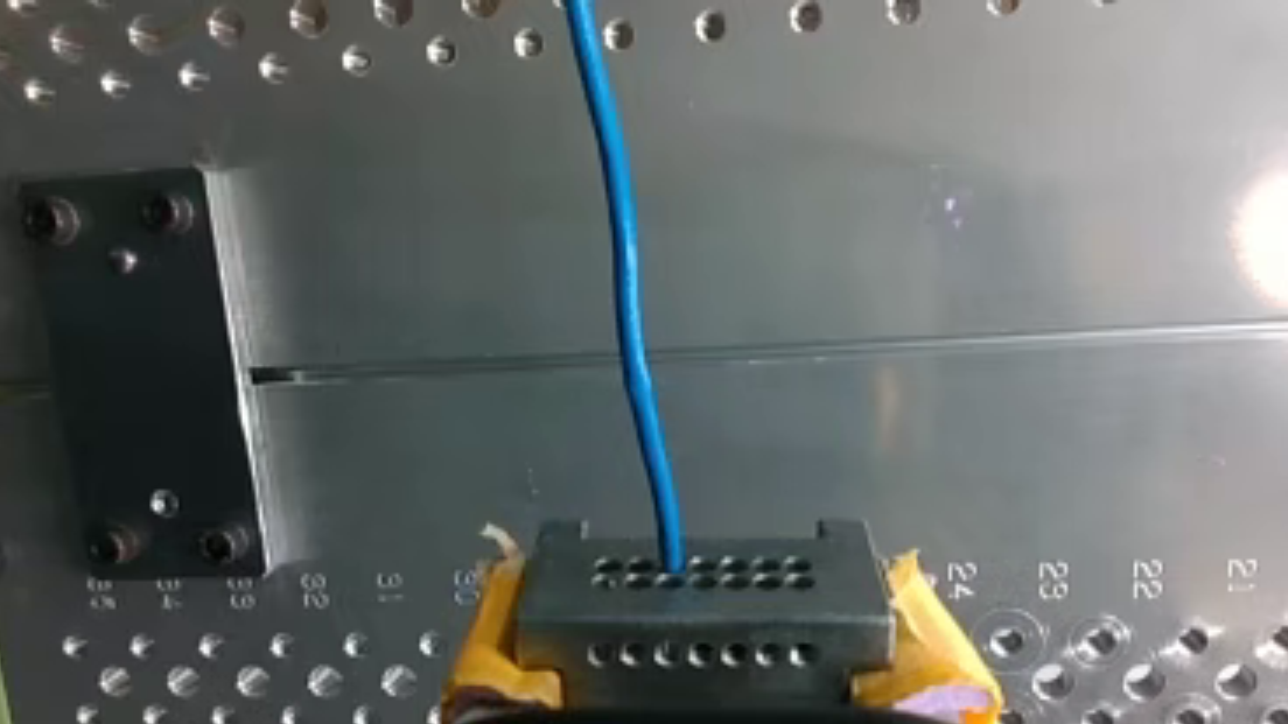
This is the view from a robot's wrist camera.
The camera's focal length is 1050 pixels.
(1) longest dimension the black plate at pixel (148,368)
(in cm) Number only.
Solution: 9.8
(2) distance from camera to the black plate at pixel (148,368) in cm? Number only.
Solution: 25.7
